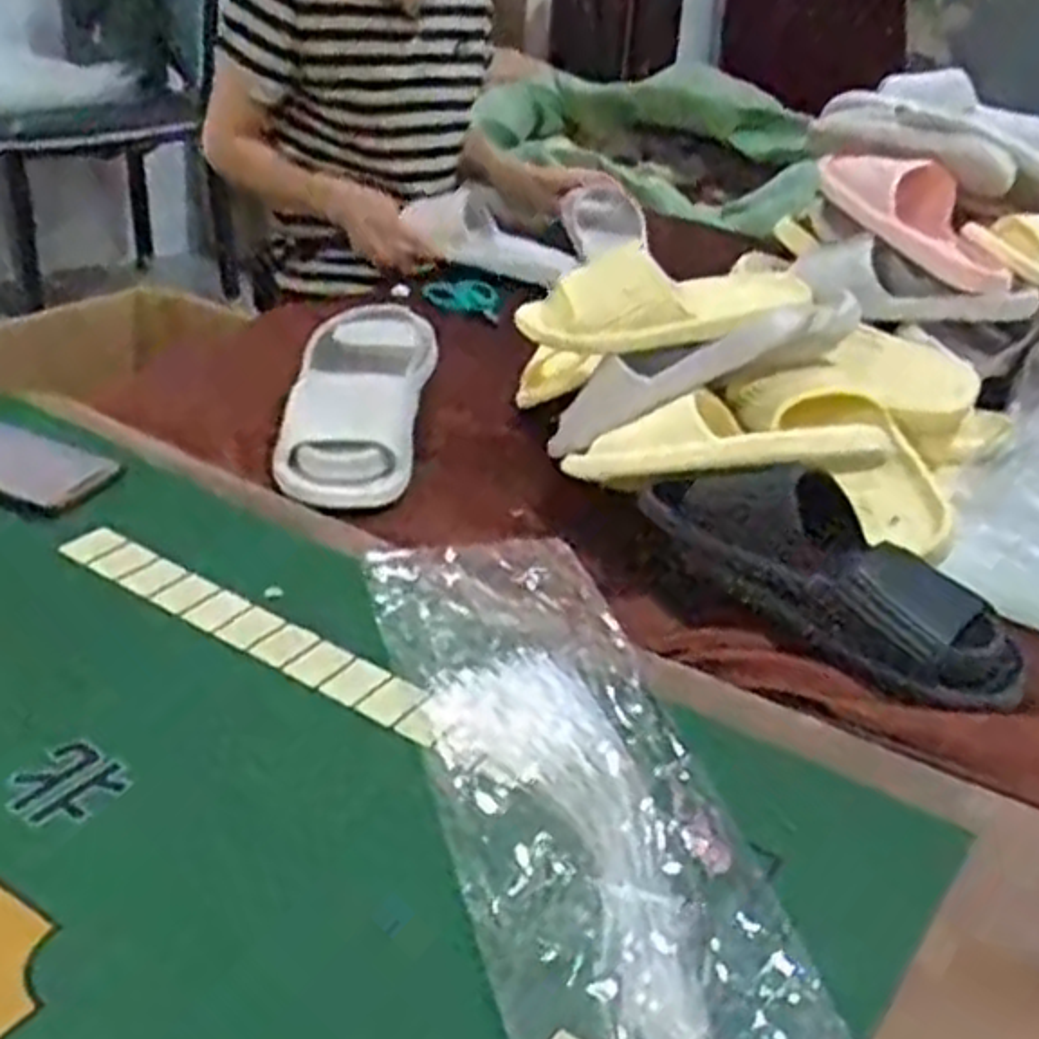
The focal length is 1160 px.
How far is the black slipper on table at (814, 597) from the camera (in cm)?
80.7
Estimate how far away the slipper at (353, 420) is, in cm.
98.8
